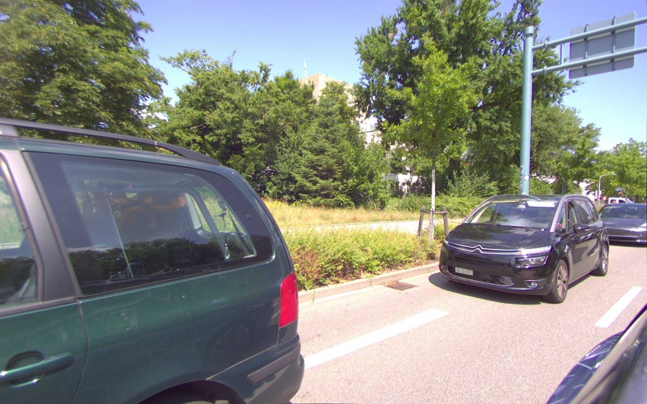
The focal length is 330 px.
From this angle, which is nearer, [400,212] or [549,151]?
[400,212]

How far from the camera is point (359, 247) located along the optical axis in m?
6.43

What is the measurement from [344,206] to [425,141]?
1096 cm

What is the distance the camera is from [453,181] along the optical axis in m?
22.7

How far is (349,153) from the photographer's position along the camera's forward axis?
19306 mm

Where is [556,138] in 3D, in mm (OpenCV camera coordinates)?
(25816, -6247, 36365)

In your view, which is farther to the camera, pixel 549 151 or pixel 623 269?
pixel 549 151

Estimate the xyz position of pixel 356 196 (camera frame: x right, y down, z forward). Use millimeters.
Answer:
(2232, -74, 19889)

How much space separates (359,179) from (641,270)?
13005 mm

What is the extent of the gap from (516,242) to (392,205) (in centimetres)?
1743

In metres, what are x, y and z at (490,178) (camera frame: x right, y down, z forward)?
(13.60, -1.47, 26.57)

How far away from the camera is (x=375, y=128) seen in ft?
30.1

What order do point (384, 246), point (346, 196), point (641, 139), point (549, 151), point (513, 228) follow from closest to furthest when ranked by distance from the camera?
1. point (513, 228)
2. point (384, 246)
3. point (346, 196)
4. point (549, 151)
5. point (641, 139)

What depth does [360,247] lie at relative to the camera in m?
6.82

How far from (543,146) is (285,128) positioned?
84.7 feet

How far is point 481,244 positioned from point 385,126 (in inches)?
171

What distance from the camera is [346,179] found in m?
19.7

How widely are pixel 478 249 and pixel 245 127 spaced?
62.1 ft

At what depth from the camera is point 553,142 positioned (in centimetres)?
3587

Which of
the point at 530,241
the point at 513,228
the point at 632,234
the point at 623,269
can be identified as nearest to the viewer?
the point at 530,241

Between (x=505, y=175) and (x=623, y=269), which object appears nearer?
(x=623, y=269)

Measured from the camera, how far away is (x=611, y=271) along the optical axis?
6.95 metres

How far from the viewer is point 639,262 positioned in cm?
795
